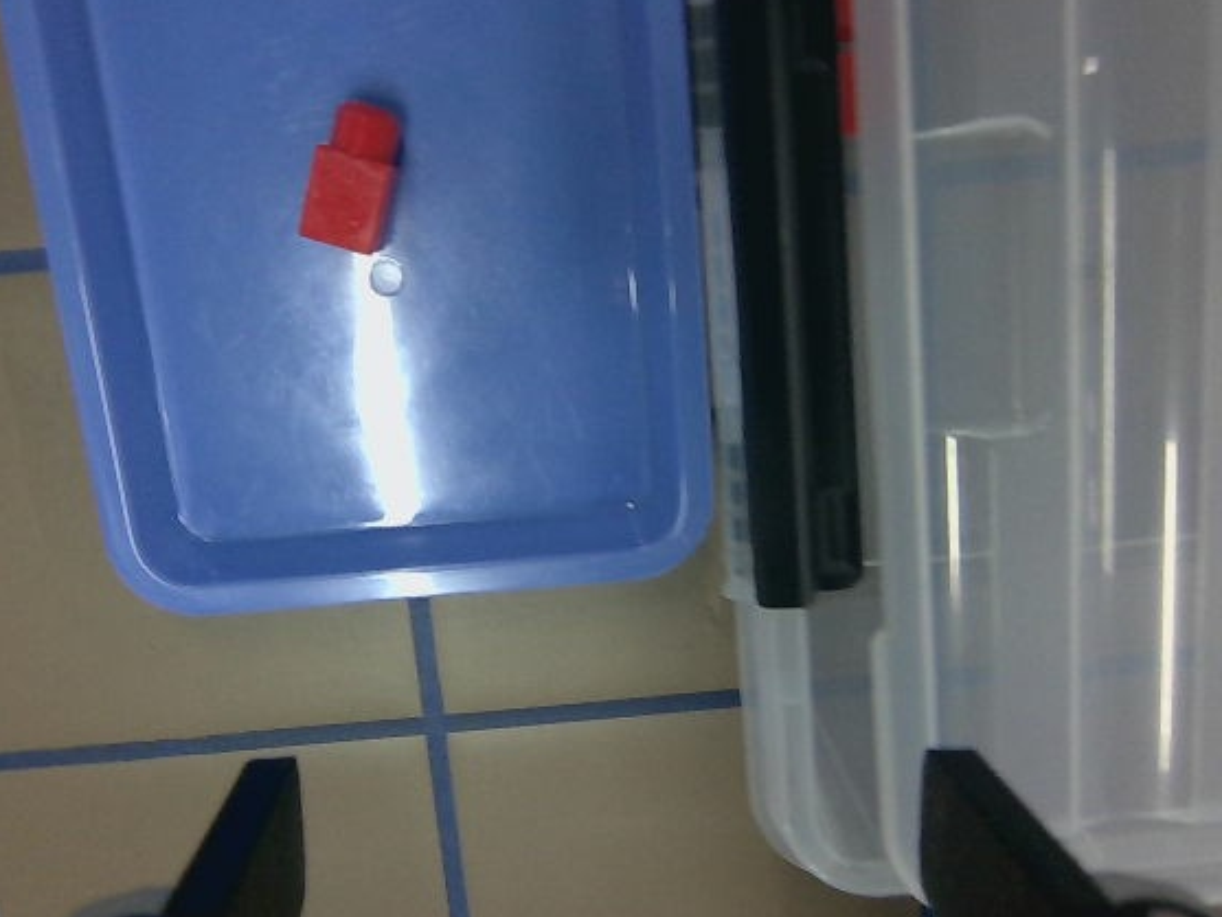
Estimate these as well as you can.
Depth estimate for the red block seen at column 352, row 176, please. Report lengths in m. 0.407 meters
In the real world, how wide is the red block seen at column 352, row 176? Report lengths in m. 0.033 meters
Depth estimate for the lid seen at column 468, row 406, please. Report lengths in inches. 18.1 inches
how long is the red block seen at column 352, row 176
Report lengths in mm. 58 millimeters
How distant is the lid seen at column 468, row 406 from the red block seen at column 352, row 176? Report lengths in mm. 114 millimeters
